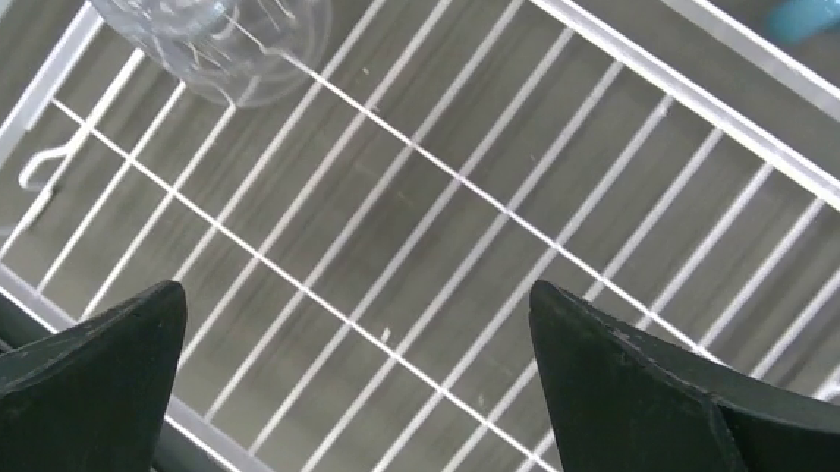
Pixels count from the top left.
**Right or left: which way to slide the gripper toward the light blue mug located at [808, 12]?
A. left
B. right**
B. right

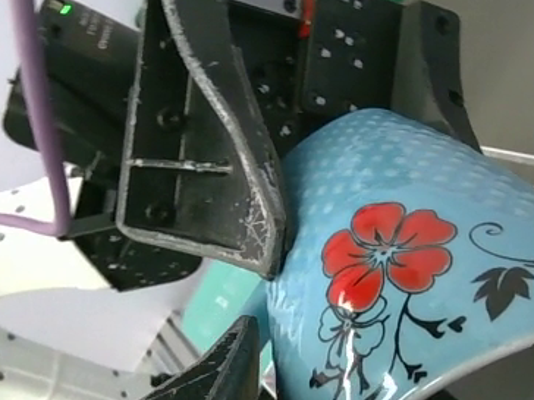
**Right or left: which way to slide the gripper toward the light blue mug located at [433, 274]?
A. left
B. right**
B. right

